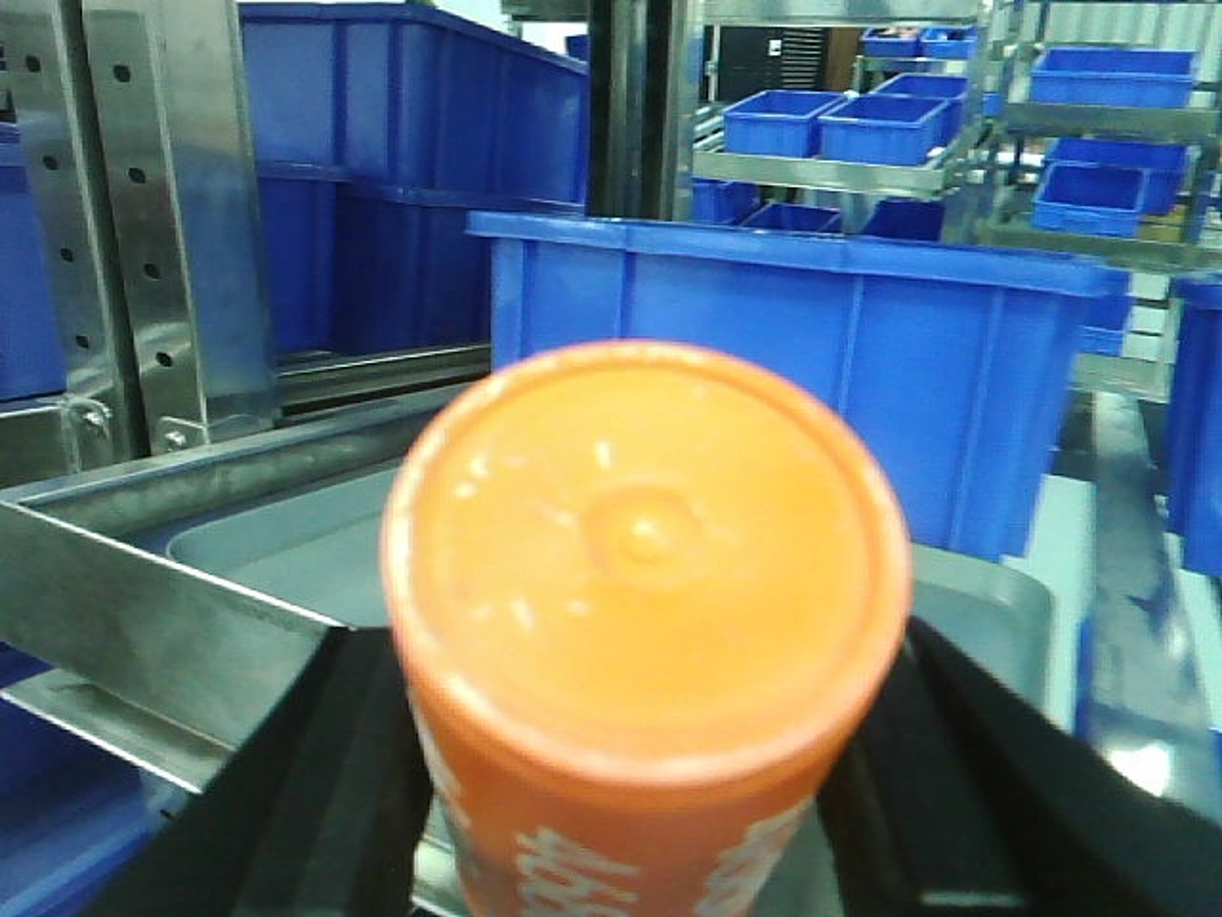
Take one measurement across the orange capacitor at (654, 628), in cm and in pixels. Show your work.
Real size: about 4.5 cm
Edge pixels: (392, 628), (904, 628)
Size in pixels = 904 - 392 = 512 px
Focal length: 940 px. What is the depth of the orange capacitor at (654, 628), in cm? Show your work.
Distance = focal length * real size / size in pixels = 940 * 4.5 / 512 = 8.3 cm
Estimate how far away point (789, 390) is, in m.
0.10
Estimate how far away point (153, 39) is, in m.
0.47
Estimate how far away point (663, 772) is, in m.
0.08
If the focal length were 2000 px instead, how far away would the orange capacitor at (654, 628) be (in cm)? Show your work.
Distance = focal length * real size / size in pixels = 2000 * 4.5 / 512 = 17.6 cm
